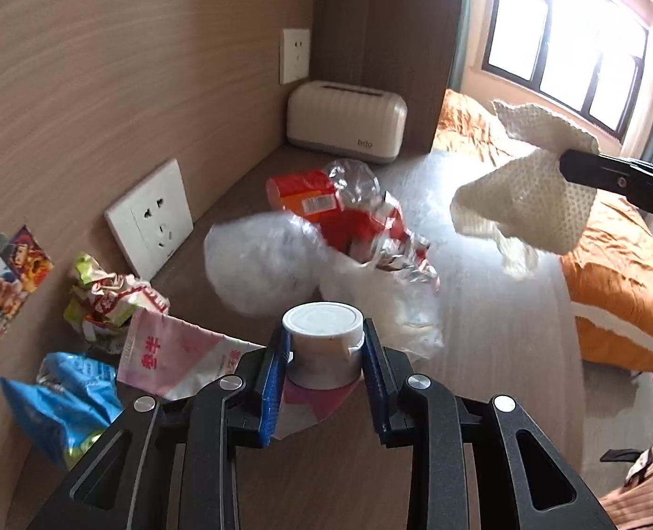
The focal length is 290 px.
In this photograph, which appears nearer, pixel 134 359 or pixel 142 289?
pixel 134 359

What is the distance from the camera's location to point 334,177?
0.279 meters

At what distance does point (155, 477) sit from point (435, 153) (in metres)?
0.531

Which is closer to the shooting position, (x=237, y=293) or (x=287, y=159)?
(x=237, y=293)

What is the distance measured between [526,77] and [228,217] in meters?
2.728

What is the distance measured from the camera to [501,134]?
1.378 meters

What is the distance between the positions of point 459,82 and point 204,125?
7.828ft

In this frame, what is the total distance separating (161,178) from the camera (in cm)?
20.7

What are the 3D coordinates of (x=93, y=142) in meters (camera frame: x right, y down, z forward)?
(-0.159, -0.084, 0.135)

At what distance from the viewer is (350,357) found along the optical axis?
102mm

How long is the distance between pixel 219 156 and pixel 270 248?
0.164 metres

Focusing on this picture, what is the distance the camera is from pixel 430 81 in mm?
364

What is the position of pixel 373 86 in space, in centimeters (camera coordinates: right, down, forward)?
(7.9, -29.1, 40.2)

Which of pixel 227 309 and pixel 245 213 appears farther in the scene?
pixel 245 213

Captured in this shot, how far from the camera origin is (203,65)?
0.202 meters

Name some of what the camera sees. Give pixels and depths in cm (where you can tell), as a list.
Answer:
- wall socket (295, 55): 33.3 cm
- clear plastic bag (264, 268)
- green-red wrapper (107, 298): 15.0 cm
- small white-lidded cup (323, 345): 9.9 cm
- pink-white packet (175, 355): 14.1 cm
- blue bag (63, 397)

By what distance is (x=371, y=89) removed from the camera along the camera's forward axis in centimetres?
38.6

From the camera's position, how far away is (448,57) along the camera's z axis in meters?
0.324
